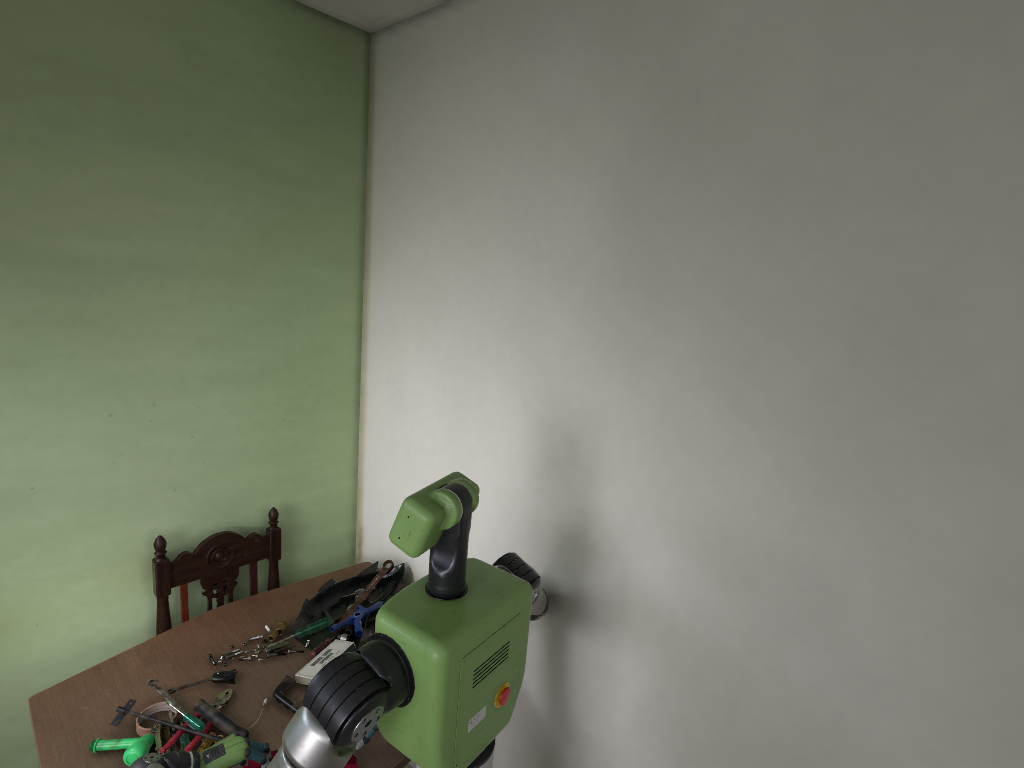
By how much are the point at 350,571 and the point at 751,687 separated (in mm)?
1450

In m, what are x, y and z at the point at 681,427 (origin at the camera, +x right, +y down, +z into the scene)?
(0.386, 0.099, 1.253)

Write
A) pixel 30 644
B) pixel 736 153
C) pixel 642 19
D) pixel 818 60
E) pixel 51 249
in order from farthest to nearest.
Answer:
1. pixel 30 644
2. pixel 51 249
3. pixel 642 19
4. pixel 736 153
5. pixel 818 60

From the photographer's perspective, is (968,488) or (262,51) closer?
(968,488)

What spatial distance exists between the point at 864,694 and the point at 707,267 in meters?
0.89

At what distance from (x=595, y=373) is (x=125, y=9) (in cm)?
154.8

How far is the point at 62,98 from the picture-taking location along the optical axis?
1382mm

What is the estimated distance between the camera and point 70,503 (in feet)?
5.11

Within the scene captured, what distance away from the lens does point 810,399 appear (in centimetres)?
106.4

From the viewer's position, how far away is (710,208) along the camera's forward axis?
1.17 meters

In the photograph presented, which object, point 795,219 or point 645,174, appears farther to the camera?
point 645,174

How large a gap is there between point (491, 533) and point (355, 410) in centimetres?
80.4

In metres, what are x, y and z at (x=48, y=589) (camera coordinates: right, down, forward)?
(-1.311, 0.581, 1.559)

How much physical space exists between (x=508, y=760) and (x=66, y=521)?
1505 mm

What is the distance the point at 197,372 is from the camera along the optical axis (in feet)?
5.68

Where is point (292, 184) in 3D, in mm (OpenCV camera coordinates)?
(-730, -664, 1832)

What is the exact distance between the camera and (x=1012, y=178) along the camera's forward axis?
2.767 feet

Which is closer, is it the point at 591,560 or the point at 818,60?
the point at 818,60

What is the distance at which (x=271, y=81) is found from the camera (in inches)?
67.91

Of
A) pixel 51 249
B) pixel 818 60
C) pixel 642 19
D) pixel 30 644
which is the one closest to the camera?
pixel 818 60

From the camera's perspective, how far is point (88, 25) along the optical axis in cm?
139.1

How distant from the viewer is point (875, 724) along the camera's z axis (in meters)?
1.04

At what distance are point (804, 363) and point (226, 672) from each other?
1.64 metres
